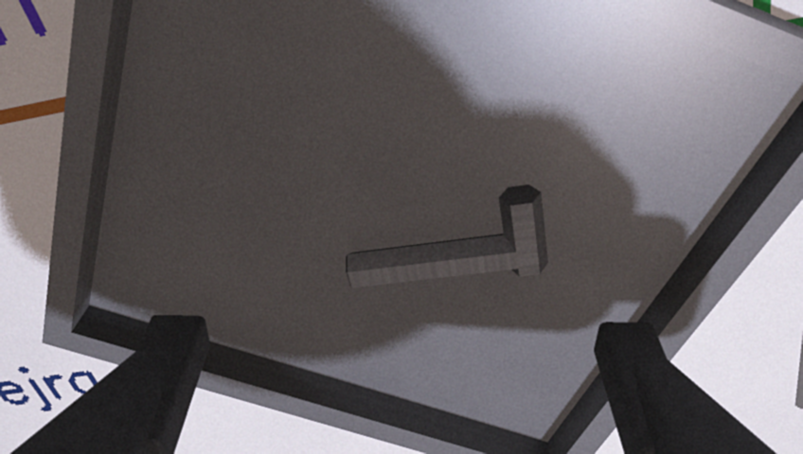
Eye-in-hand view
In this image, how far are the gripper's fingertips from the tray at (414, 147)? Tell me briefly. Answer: About 1.3 inches from the tray at (414, 147).
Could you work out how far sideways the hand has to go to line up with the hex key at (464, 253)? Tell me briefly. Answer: About 0.4 inches right.
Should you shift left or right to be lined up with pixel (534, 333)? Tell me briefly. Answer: Pixel (534, 333)? right.
